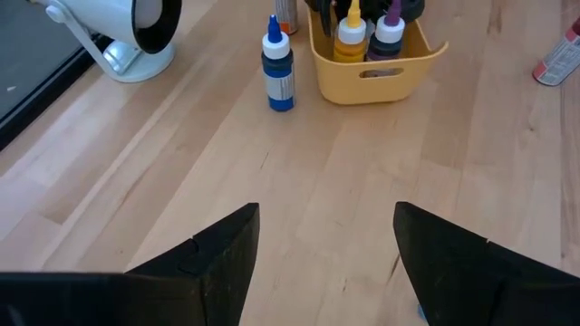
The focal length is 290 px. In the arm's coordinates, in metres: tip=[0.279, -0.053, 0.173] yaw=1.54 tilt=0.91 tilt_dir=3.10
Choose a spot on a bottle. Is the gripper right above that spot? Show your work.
Bottle: pixel (276, 54)
Where the gripper would land: (303, 295)
Offset right in the image ≈ -0.025 m
Offset up in the image ≈ 0.210 m
Image right, in the arm's axes = (cos(yaw), sin(yaw)) = (cos(1.54), sin(1.54)) = (0.031, 1.000)
Image up, in the arm's axes = (-sin(yaw), cos(yaw)) = (-1.000, 0.031)
Move = offset right × image right + offset up × image up = -0.025 × (0.031, 1.000) + 0.210 × (-1.000, 0.031) = (-0.211, -0.018) m
New position = tip + move = (0.279, -0.053) + (-0.211, -0.018) = (0.068, -0.071) m
Length of the move = √((-0.211)² + (-0.018)²) = 0.212 m
Lined up (within 0.02 m)? 0.212 ≥ 0.02, so no
